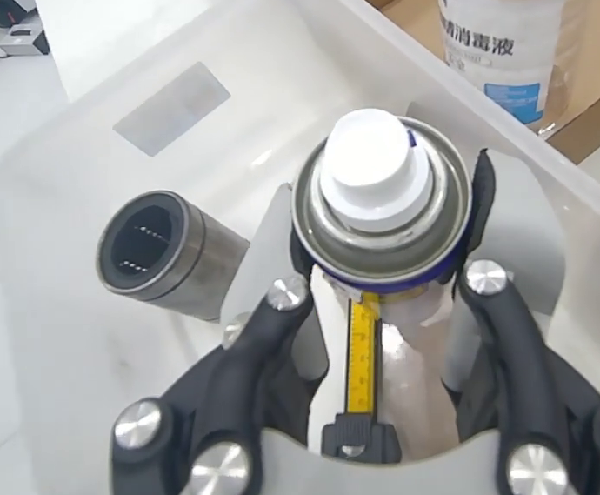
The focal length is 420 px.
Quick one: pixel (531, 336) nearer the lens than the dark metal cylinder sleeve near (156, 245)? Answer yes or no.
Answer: Yes.
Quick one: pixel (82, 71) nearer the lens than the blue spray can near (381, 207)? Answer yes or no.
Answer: No.
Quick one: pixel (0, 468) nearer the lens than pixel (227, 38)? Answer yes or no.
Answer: No.
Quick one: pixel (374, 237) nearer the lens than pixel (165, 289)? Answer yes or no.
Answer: Yes.
